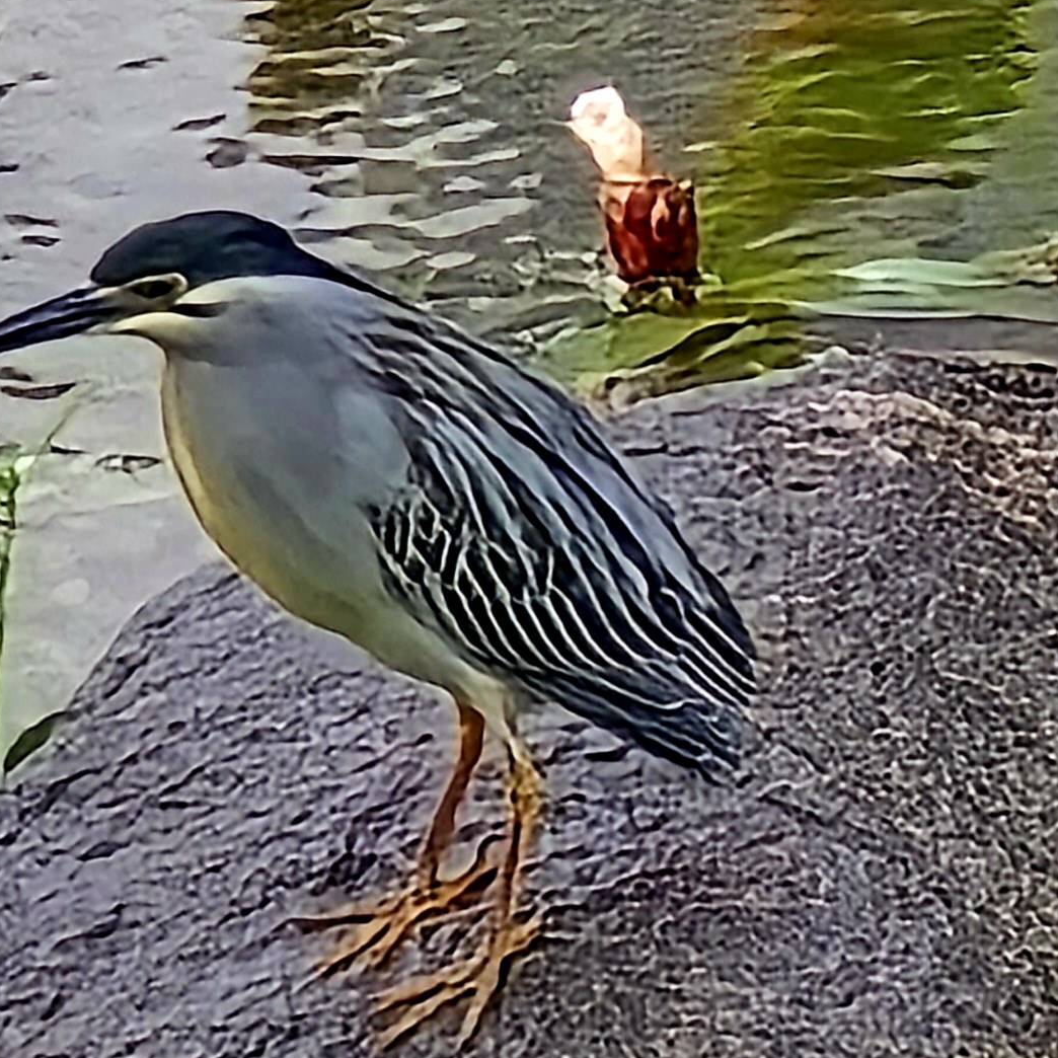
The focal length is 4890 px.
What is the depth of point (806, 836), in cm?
174.4
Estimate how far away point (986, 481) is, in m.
1.915
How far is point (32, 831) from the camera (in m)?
1.817
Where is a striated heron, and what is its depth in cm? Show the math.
Position in the image: (414, 532)
Endpoints: (165, 226), (701, 769)
Size in the image = sqrt((701 - 165)**2 + (769 - 226)**2) = 763 px
Physical size ~ 24.0 cm
Depth = focal length * physical size / size in the image = 4890 * 24.0 / 763 = 153.8 cm
